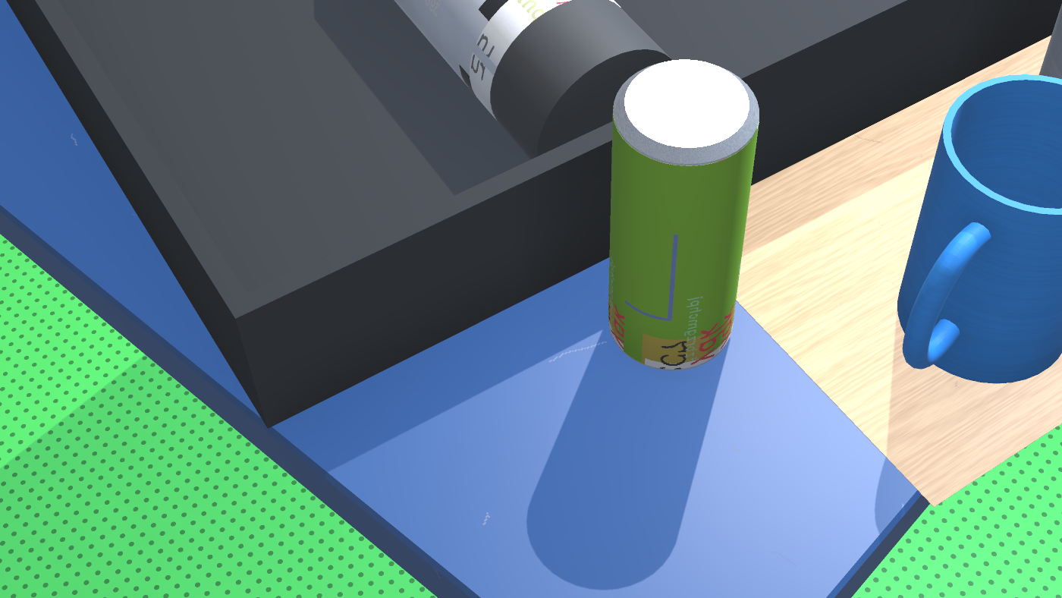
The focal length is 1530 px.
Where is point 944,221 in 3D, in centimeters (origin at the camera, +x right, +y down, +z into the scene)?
(15.9, -3.0, 58.8)

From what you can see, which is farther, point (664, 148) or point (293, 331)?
point (293, 331)

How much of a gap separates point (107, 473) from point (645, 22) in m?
0.948

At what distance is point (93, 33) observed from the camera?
77.8 cm

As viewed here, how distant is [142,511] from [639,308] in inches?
39.47

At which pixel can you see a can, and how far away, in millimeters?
(679, 210), 559 millimeters

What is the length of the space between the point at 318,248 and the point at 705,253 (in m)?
0.193

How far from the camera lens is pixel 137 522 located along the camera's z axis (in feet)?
4.894

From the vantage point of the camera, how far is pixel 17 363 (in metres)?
1.613

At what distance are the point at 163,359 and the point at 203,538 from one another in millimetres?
844

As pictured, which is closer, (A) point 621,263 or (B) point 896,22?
(A) point 621,263

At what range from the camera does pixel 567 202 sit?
63.7 cm

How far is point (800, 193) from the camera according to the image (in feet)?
2.305

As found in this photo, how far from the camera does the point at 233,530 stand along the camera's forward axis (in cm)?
148.4

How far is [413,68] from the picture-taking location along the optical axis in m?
0.756

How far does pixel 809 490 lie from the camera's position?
0.607m

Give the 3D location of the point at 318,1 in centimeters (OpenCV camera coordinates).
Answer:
(-10.9, -15.3, 78.9)

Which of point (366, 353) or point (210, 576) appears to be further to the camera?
point (210, 576)
